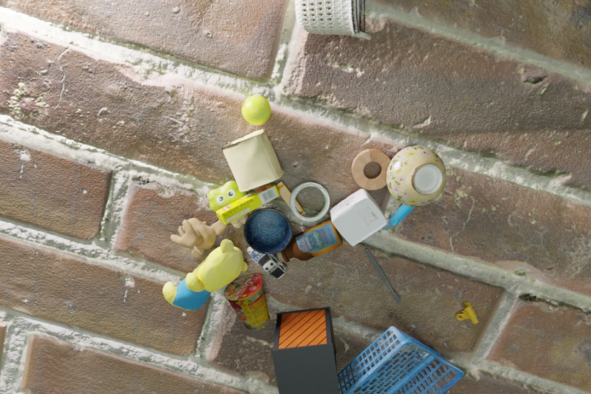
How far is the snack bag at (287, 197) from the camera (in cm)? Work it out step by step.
Endpoints: (277, 183), (301, 214)
True size ≈ 9.4 cm
Apparent size = sqrt((301 - 277)^2 + (214 - 183)^2) = 39 px
Focal length ≈ 500 px
Depth = focal length * true size / apparent size = 500 * 9.4 / 39 = 120.5 cm
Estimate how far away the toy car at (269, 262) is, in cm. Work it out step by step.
Endpoints: (249, 246), (281, 277)
True size ≈ 10.9 cm
Apparent size = sqrt((281 - 249)^2 + (277 - 246)^2) = 45 px
Depth = focal length * true size / apparent size = 500 * 10.9 / 45 = 121.1 cm
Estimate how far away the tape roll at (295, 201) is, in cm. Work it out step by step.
Endpoints: (289, 202), (330, 202)
True size ≈ 9.7 cm
Apparent size = 330 - 289 = 41 px
Depth = focal length * true size / apparent size = 500 * 9.7 / 41 = 118.3 cm
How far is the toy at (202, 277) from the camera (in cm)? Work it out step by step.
Endpoints: (170, 303), (241, 250)
True size ≈ 21.2 cm
Apparent size = sqrt((241 - 170)^2 + (303 - 250)^2) = 89 px
Depth = focal length * true size / apparent size = 500 * 21.2 / 89 = 119.1 cm
